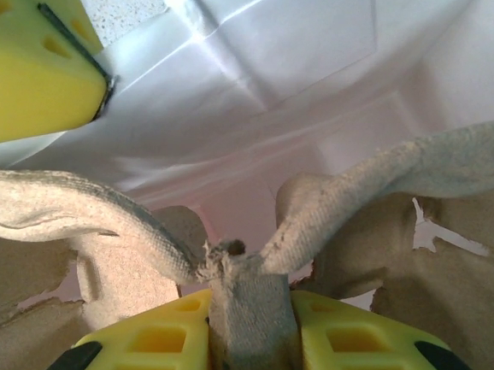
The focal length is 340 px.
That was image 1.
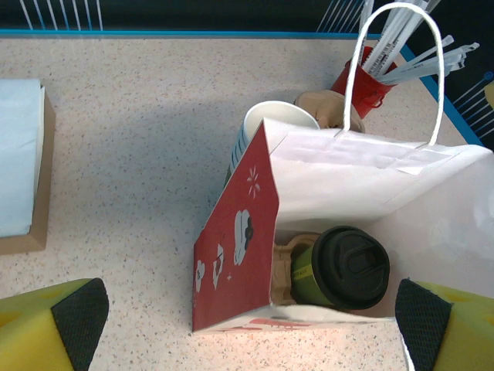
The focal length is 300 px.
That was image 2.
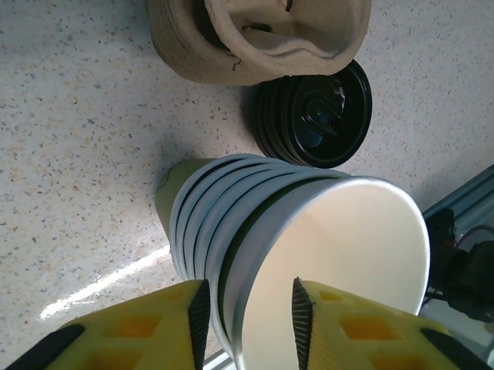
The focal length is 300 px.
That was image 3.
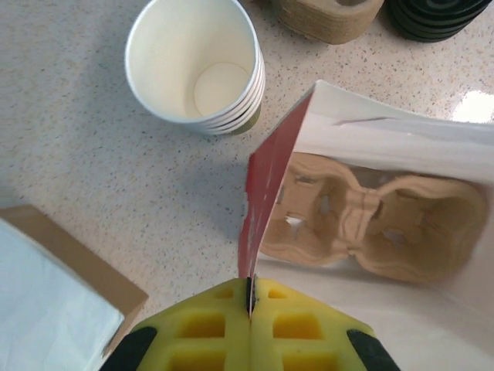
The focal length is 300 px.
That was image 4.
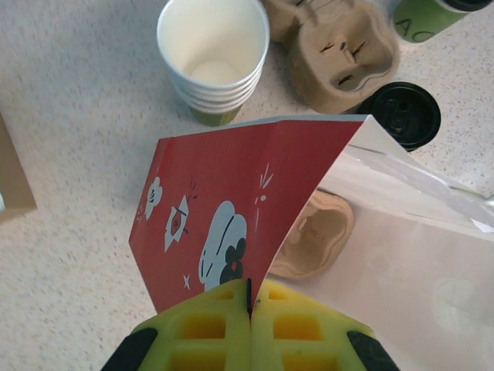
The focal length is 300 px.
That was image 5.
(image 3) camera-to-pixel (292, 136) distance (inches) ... 9.5
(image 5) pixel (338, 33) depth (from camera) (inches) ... 14.3
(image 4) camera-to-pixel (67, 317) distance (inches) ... 13.2
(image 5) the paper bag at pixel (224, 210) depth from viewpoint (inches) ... 4.6
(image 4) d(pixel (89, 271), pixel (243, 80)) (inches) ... 11.1
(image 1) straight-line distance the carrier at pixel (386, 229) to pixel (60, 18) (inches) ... 4.0
